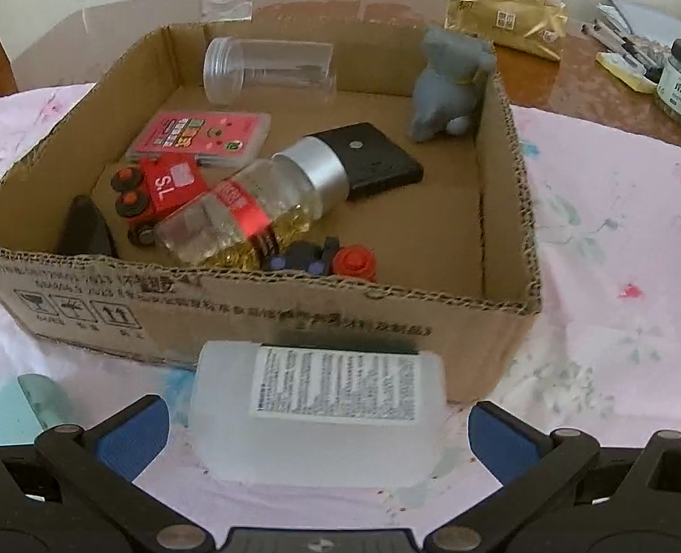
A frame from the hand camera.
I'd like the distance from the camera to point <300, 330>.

around 166 mm

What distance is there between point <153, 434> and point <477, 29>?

around 487 mm

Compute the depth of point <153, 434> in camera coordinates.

around 114 mm

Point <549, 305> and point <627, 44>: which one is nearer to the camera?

point <549, 305>

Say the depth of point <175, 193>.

around 225 mm

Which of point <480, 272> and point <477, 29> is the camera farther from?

point <477, 29>

